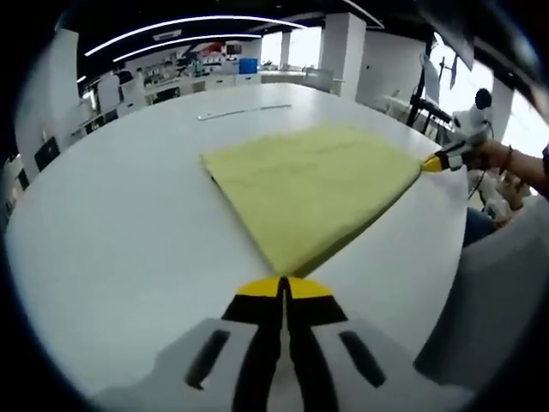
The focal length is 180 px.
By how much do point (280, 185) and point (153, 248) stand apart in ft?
0.524

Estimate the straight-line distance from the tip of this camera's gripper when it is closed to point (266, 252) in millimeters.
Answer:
30

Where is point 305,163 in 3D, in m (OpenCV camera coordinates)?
(0.034, -0.056, 0.260)

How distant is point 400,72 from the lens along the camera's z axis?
117.80 inches

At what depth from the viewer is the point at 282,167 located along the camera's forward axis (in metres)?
0.246

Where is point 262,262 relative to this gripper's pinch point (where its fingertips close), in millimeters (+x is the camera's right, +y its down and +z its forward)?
(-13, 0, 20)

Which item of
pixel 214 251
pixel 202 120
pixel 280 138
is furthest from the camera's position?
pixel 202 120

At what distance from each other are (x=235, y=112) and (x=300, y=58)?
6075mm

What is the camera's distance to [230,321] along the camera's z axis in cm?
6.2

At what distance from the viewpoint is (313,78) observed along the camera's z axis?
239.5cm

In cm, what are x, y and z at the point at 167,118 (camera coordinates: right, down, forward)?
(-36.8, -26.9, 45.2)

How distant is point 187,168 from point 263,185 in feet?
0.408

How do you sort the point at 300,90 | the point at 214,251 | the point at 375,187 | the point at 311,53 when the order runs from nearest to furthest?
the point at 214,251 < the point at 375,187 < the point at 300,90 < the point at 311,53

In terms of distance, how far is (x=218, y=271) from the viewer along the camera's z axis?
13.4 centimetres

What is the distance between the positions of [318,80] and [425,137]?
8.164ft

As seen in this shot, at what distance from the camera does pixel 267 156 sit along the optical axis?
264 millimetres

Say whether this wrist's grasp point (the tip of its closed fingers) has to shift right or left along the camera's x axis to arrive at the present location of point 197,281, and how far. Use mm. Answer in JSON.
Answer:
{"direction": "left", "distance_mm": 65}

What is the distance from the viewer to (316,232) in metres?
0.171

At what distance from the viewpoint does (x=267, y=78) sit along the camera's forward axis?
248.2 cm

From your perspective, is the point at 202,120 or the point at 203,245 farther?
the point at 202,120

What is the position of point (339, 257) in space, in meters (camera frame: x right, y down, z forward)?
(0.051, 0.049, 0.151)

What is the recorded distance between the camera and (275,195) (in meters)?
0.204

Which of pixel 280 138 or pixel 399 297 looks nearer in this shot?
pixel 399 297

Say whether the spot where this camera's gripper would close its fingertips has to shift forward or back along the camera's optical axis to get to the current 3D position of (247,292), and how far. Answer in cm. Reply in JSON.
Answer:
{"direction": "back", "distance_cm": 3.4}

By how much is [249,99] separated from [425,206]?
64.2cm

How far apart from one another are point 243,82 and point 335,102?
1.972 meters
